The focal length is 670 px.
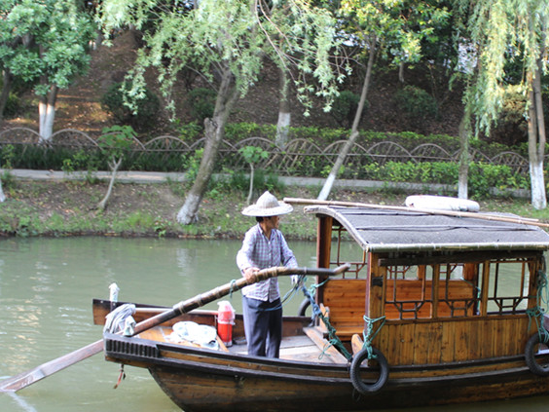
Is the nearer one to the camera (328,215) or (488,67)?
(328,215)

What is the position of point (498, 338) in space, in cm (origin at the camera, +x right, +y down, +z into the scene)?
(225, 133, 654)

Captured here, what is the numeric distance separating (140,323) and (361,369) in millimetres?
2031

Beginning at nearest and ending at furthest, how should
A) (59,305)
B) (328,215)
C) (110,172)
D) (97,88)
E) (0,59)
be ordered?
(328,215) → (59,305) → (0,59) → (110,172) → (97,88)

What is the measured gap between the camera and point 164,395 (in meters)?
6.64

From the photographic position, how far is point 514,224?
22.2 feet

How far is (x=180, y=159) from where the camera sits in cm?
1713

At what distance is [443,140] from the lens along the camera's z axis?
19.0m

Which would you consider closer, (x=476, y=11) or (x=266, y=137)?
(x=476, y=11)

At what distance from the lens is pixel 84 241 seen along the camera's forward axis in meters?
14.0

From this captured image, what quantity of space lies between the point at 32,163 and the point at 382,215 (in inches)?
468

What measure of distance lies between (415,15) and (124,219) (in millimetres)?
8395

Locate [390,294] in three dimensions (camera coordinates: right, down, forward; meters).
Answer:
(1.31, 1.00, 7.47)

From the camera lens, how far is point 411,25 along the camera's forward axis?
1706cm

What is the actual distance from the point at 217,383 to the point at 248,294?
32.9 inches

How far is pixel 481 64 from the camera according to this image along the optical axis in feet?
51.0

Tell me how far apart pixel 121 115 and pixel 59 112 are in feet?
8.37

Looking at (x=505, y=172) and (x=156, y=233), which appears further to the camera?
(x=505, y=172)

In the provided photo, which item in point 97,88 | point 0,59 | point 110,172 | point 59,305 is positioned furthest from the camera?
point 97,88

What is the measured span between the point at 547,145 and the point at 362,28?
7124 mm

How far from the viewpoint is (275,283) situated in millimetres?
6250

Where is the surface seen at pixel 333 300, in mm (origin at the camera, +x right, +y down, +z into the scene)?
(658, 1053, 7425)

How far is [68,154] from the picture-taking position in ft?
53.6
